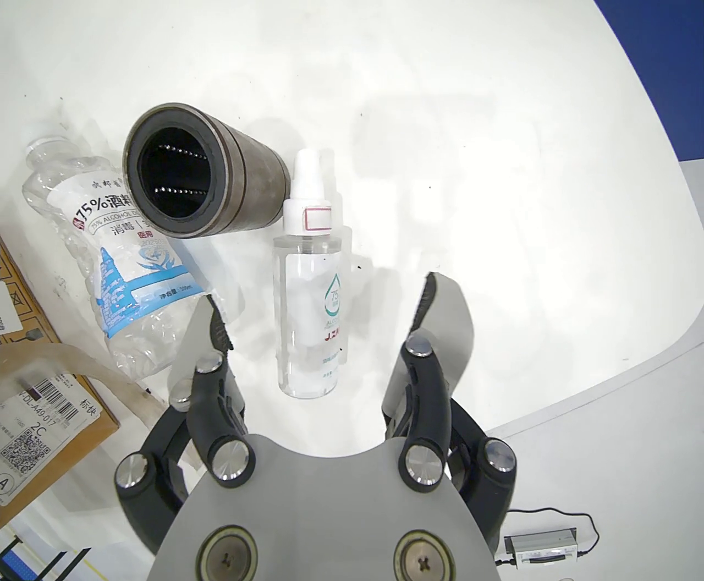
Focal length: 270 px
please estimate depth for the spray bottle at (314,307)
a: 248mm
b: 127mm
b
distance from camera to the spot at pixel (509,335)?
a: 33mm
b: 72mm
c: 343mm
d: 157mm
d
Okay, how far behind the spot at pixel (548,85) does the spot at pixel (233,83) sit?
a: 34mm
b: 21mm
a
